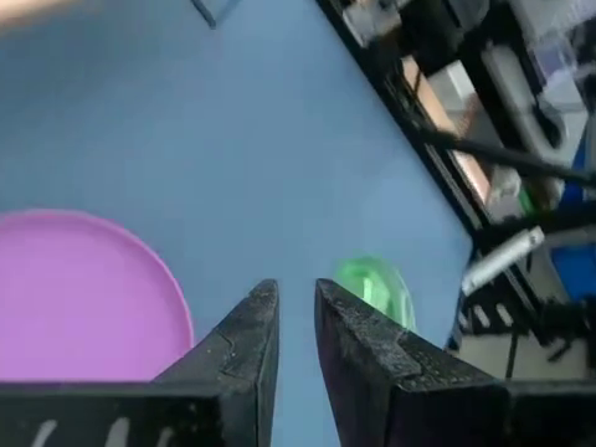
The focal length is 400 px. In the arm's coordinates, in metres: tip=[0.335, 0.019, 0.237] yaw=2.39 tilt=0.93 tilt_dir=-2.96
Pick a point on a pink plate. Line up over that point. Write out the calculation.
Pink plate: at (37, 298)
Spot straight below the gripper: (79, 343)
Offset right in the image ≈ -0.031 m
Offset up in the image ≈ 0.027 m
Image right, in the arm's axes = (cos(yaw), sin(yaw)) = (cos(2.39), sin(2.39)) = (-0.731, 0.683)
Image up, in the arm's axes = (-sin(yaw), cos(yaw)) = (-0.683, -0.731)
Move = offset right · image right + offset up · image up = -0.031 · (-0.731, 0.683) + 0.027 · (-0.683, -0.731) = (0.004, -0.041) m
New position = tip + move = (0.335, 0.019) + (0.004, -0.041) = (0.339, -0.022) m
Distance to move = √(0.004² + (-0.041)²) = 0.041 m
Lined up already (within 0.02 m)? 0.041 ≥ 0.02, so no
